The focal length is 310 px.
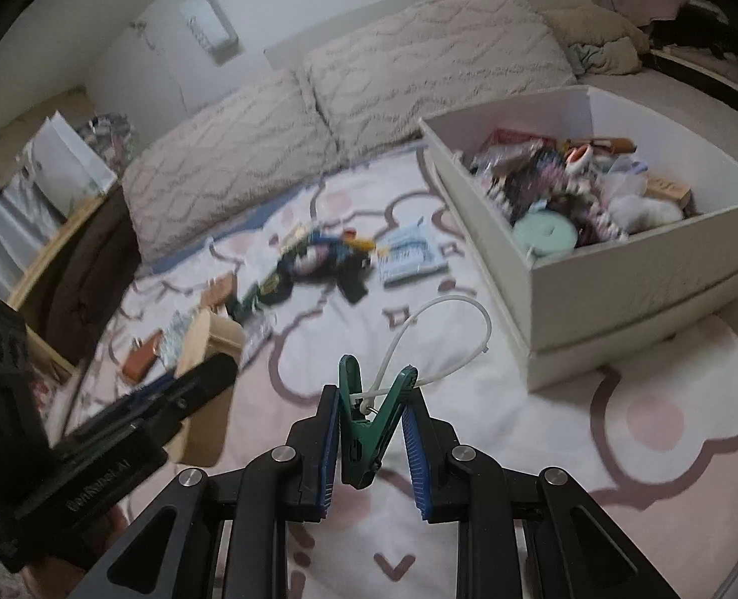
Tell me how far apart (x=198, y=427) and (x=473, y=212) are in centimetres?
21.9

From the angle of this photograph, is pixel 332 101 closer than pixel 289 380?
No

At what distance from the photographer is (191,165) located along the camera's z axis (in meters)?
0.673

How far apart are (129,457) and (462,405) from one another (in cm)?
19.7

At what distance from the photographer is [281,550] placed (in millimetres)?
47

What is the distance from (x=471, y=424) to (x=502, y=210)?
0.158 meters

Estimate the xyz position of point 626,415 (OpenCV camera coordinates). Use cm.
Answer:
(16.7, 7.3, 13.8)

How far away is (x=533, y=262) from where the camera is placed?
0.391 feet

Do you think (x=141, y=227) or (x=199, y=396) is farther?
(x=141, y=227)

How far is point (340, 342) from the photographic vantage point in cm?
28.4

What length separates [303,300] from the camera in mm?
350

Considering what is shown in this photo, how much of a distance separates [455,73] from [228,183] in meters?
0.602

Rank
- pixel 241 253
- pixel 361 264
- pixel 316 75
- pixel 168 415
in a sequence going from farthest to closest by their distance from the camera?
pixel 316 75 → pixel 241 253 → pixel 361 264 → pixel 168 415

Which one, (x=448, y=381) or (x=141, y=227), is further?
(x=141, y=227)

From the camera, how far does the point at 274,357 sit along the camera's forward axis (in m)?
0.308

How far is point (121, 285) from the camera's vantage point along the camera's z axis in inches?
26.91

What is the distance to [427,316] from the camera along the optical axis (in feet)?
0.867

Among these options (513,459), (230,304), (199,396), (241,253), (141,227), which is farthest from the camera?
(141,227)

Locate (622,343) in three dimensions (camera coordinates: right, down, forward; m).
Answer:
(0.167, 0.026, 0.152)

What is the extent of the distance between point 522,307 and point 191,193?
82.0 cm

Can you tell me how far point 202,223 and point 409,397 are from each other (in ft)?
2.564

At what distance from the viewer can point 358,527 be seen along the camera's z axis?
165 mm

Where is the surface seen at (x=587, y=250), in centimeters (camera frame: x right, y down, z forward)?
(9.5, -2.3, 11.0)
